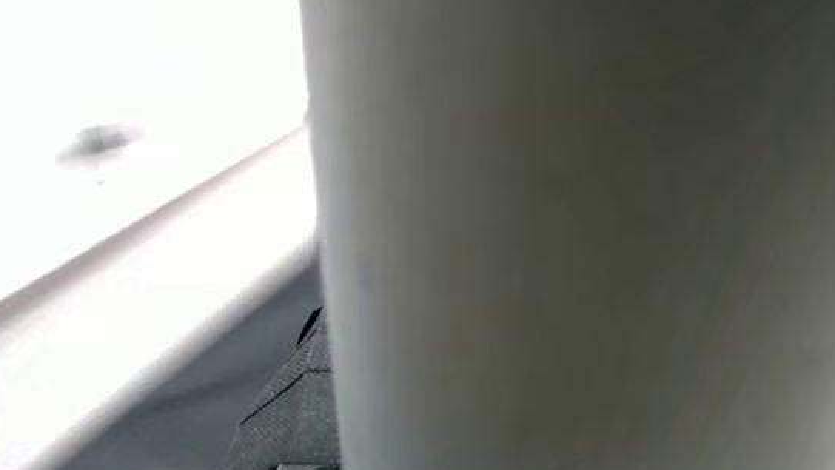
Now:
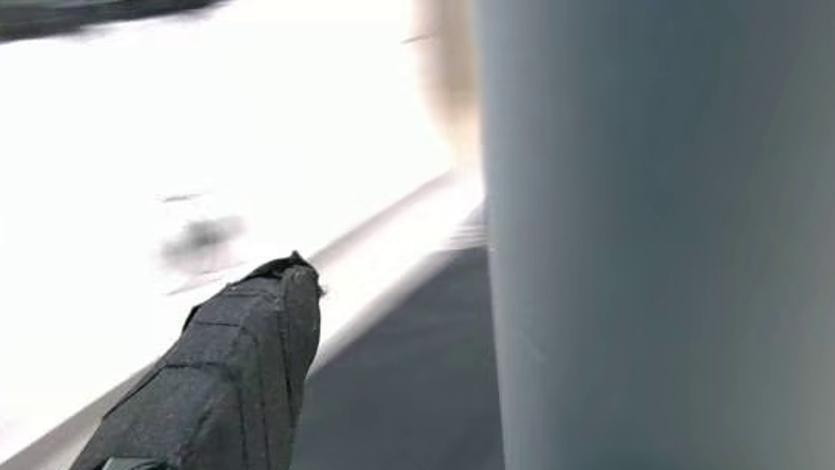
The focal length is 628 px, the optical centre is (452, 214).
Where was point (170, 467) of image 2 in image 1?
on the gripper
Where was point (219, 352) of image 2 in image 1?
on the gripper
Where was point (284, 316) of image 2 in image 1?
on the gripper
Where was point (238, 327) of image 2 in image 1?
on the gripper
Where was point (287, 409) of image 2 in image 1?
on the gripper
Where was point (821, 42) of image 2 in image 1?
out of view
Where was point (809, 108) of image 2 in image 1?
out of view
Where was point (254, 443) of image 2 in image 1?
on the gripper
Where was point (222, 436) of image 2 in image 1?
on the gripper
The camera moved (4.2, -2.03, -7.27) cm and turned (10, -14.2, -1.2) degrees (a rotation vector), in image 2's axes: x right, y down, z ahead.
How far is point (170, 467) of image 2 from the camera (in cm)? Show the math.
Same point in image 1: it moves with the camera, so can't triangulate
Depth ≈ 5.8 cm
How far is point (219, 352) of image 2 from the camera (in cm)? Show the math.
Same point in image 1: it moves with the camera, so can't triangulate
Depth ≈ 7.3 cm
